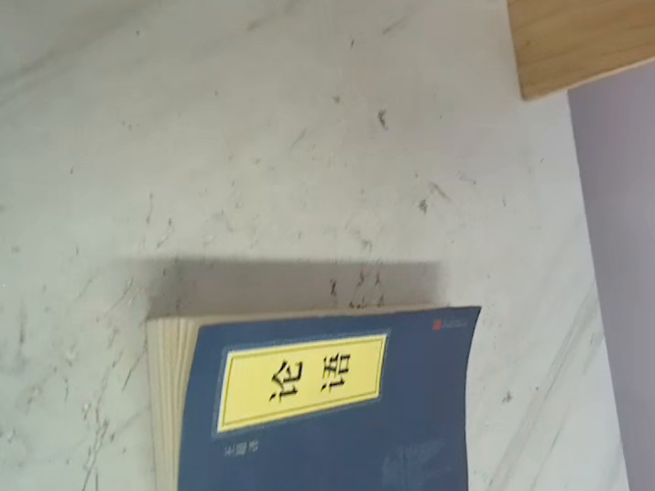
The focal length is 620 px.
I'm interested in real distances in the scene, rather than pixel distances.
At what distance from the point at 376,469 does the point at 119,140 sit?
182 millimetres

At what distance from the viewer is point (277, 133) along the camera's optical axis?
0.311 m

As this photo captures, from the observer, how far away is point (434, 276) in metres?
0.384

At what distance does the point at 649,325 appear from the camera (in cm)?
59.0

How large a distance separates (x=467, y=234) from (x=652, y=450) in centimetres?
37.0

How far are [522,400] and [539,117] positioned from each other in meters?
0.230

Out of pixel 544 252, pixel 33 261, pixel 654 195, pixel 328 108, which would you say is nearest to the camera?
pixel 33 261

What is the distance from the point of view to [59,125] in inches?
9.54

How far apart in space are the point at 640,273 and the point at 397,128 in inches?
14.32

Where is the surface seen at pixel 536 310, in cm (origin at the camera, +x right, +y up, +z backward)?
(16.7, -4.9, -47.0)

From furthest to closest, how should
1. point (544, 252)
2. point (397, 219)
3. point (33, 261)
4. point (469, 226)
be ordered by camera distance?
1. point (544, 252)
2. point (469, 226)
3. point (397, 219)
4. point (33, 261)

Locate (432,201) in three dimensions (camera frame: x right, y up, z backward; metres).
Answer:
(0.070, 0.026, -0.396)

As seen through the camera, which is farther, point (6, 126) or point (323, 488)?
point (323, 488)

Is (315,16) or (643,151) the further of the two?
(643,151)

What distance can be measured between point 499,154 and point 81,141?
12.19 inches

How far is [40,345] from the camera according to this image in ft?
0.741

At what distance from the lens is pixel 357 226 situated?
34.3cm

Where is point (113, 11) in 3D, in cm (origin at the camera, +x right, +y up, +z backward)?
(-7.9, 8.3, -26.3)

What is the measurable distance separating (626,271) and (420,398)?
38.3 cm

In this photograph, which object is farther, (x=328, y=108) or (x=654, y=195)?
(x=654, y=195)

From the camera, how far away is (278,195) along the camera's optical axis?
307mm

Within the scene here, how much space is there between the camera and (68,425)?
0.745ft

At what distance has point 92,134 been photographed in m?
0.250
